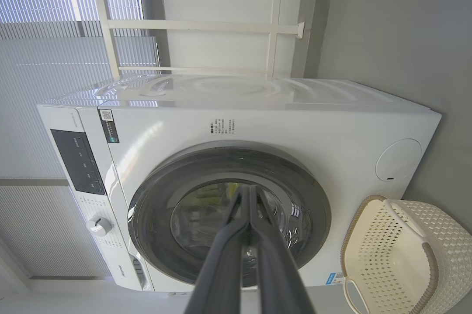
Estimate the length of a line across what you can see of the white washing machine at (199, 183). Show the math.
Physical size ≈ 74.5 cm
Endpoints: (70, 183), (408, 183)
Size in pixels = 408 - 70 = 338 px
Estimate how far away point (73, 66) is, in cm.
104.2
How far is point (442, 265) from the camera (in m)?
0.31
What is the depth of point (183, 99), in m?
0.42
